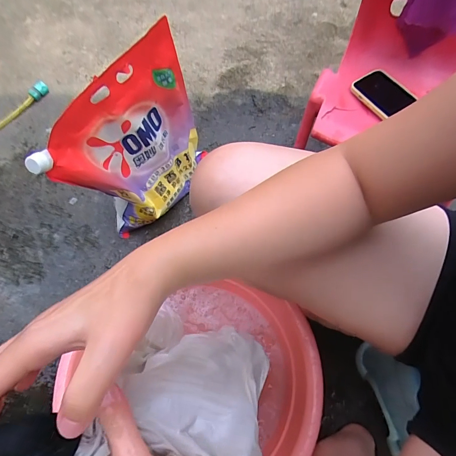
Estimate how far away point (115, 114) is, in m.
0.600
